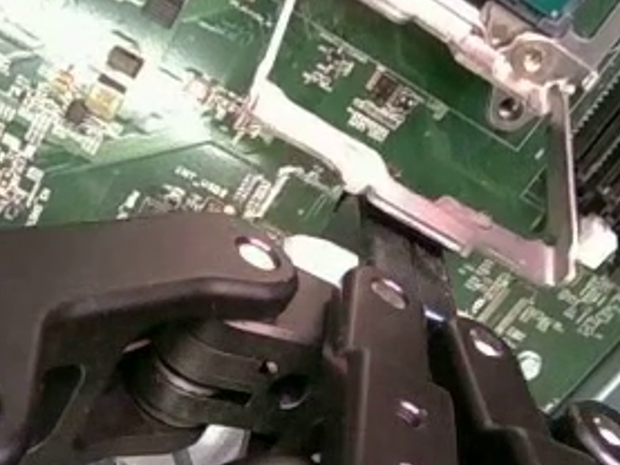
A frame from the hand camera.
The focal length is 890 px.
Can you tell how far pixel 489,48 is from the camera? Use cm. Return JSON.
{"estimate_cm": 18.8}
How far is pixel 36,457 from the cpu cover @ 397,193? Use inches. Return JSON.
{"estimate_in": 3.4}
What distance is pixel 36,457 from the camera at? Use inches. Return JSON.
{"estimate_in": 3.7}
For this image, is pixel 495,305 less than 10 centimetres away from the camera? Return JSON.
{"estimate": false}
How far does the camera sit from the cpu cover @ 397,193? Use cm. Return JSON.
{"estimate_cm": 16.0}
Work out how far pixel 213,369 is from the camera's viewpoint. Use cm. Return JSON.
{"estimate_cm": 11.3}
